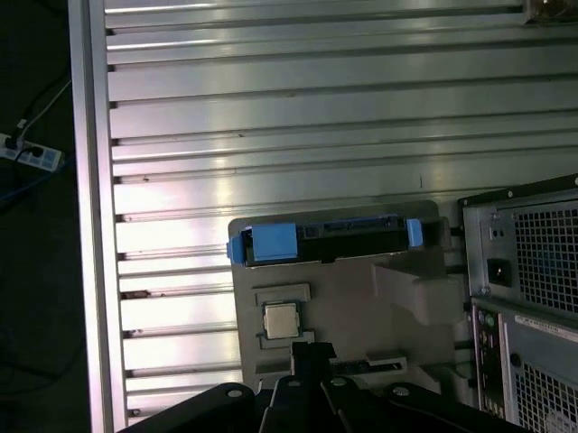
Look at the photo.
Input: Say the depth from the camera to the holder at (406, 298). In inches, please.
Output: 10.1 in
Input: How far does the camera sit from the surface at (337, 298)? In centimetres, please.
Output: 36.2 cm
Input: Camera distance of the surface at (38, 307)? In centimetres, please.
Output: 117.1 cm
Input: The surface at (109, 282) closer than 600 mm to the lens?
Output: yep
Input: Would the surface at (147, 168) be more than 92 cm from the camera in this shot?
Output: nope
